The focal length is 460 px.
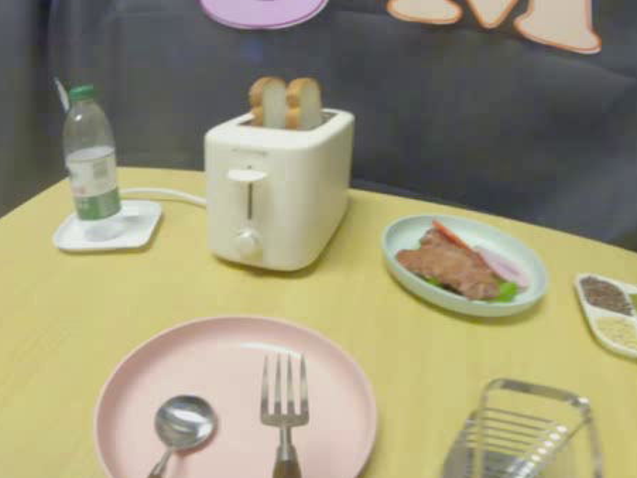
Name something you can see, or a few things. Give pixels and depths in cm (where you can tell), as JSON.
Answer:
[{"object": "white toaster", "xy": [278, 190], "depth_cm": 46.2}, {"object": "wire cutlery holder", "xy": [519, 475]}, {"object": "small white tray", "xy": [110, 231], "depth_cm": 58.1}, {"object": "clear water bottle", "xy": [92, 160]}, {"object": "small white divided dish", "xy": [634, 318], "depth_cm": 46.3}, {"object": "pink plate", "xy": [235, 422], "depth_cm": 31.6}]

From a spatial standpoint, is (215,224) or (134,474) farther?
(215,224)

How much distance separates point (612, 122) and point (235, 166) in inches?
25.39

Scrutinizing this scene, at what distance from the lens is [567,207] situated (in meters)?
0.756

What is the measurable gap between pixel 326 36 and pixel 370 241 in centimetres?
45.2

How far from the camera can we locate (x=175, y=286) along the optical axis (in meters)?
0.491

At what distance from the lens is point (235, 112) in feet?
2.804

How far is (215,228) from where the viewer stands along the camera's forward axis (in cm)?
51.5

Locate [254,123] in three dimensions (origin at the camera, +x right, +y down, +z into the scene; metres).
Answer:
(-0.072, -0.159, 0.532)

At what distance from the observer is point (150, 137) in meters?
0.904

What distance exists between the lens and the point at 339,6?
0.729 metres

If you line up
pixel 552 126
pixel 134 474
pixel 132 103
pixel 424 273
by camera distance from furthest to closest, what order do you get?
pixel 132 103, pixel 552 126, pixel 424 273, pixel 134 474

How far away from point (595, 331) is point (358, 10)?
680 millimetres

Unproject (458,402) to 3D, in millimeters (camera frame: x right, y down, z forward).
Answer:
(121, 153, 357)

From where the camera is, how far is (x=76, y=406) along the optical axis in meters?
0.320

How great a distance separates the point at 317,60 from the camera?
0.784 meters

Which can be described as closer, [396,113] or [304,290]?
[304,290]

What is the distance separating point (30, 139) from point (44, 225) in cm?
36.6
